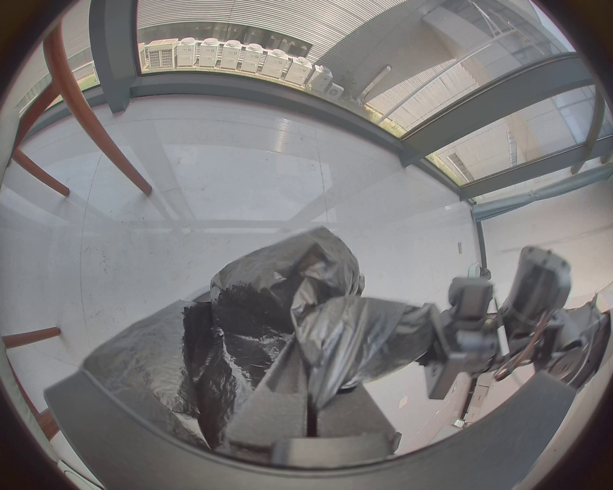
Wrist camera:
Looking at this photo, what's the depth of the spot at column 412, row 265? Measure in m.
Roughly 0.830 metres
what is distance between the spot at column 192, row 286 and the spot at column 412, row 265
Measure in m.
Roughly 1.005 metres
is the spot at column 436, row 246 nearer to camera compared to the spot at column 395, row 217
Return a boolean.
False
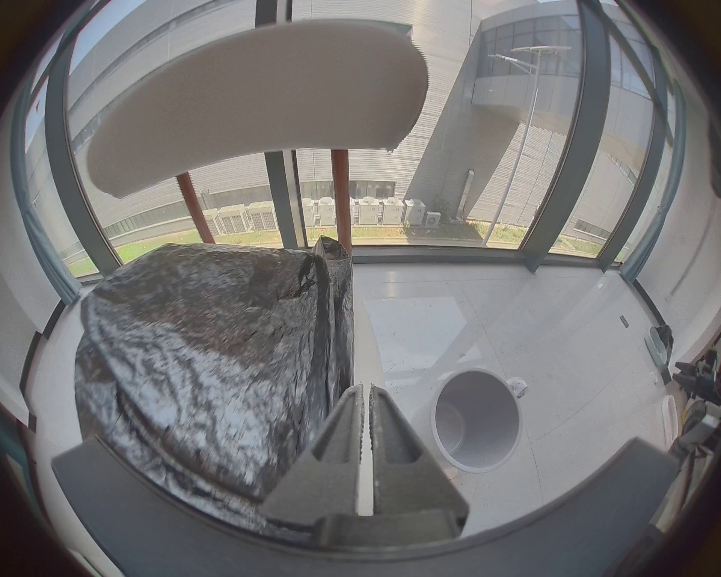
Looking at this photo, what's the depth of the spot at column 418, row 276? Measure in m.
Roughly 0.996 metres
what is distance between the spot at column 369, row 201 and the spot at column 301, row 168
Measure in m.
Roughly 0.326 metres
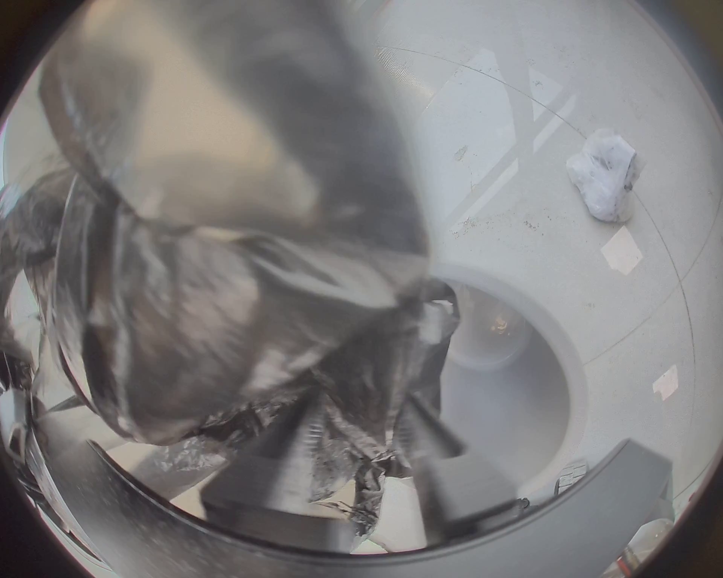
Looking at this photo, what's the depth of the spot at column 495, row 175? Measure in m.
Roughly 0.241 metres
what is distance between the spot at column 439, row 125 and the spot at column 466, row 136
Measure in m.
Roughly 0.061 metres
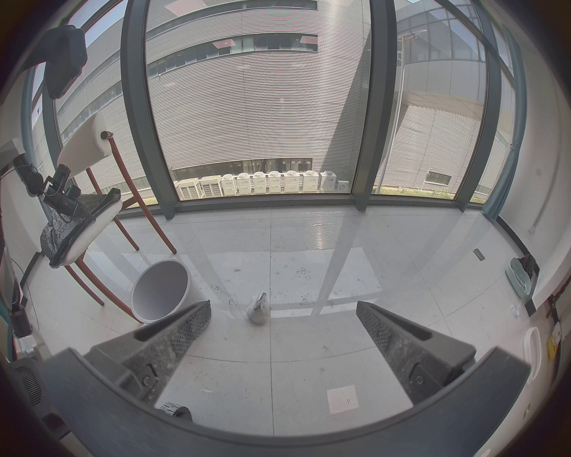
Looking at this photo, what's the depth of the spot at column 365, row 198? Measure in m.
Roughly 1.014 metres
what is distance between the spot at column 279, row 103 and the spot at column 365, row 198
Measure in m.
Roughly 0.843 metres
